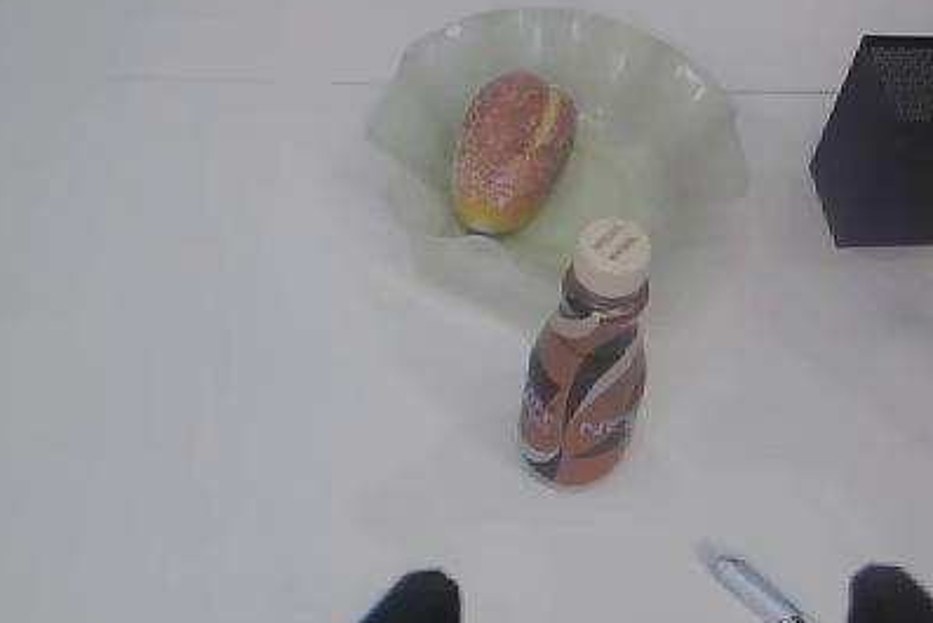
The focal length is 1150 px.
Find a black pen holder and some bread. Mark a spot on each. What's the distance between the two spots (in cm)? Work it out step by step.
Black pen holder: at (917, 125), depth: about 63.7 cm
Bread: at (515, 144), depth: about 65.2 cm
Difference in the image plane: about 22.3 cm
Depth difference = 65.2 - 63.7 = 1.5 cm
Total distance = sqrt(difference in the image plane^2 + depth difference^2) = sqrt(22.3^2 + 1.5^2) = 22.4 cm
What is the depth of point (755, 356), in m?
0.662
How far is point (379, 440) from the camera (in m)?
0.595
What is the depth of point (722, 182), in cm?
68.0
